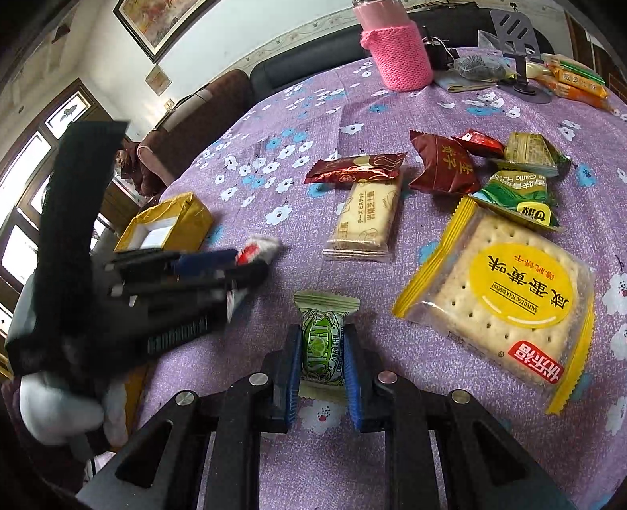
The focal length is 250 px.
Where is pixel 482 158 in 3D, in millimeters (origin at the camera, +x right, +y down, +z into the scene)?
(125, -74, 142)

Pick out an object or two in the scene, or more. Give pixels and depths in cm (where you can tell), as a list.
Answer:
- pale biscuit pack (363,222): 15.3 cm
- pink-sleeved bottle (397,54)
- small green candy packet (322,341): 10.5 cm
- yellow cracker pack (509,294): 7.9 cm
- dark red bar (353,168): 17.5 cm

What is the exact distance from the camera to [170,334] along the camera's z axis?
0.081 metres

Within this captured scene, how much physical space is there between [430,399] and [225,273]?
0.128 meters

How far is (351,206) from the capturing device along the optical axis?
0.167 m

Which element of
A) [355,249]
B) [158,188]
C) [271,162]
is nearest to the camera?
[355,249]

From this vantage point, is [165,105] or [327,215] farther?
[165,105]

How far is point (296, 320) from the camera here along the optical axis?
0.146m

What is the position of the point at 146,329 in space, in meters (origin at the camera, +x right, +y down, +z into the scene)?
(-0.063, 0.027, 0.073)

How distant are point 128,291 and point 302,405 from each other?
0.351 feet

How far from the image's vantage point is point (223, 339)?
0.165 m

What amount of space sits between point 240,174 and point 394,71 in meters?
0.257

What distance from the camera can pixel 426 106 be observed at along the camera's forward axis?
0.217 meters

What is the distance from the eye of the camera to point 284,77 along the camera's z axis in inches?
48.09

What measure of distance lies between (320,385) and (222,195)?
264 millimetres

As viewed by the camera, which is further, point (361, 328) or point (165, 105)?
point (165, 105)

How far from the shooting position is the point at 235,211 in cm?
26.2

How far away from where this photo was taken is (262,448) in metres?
0.105
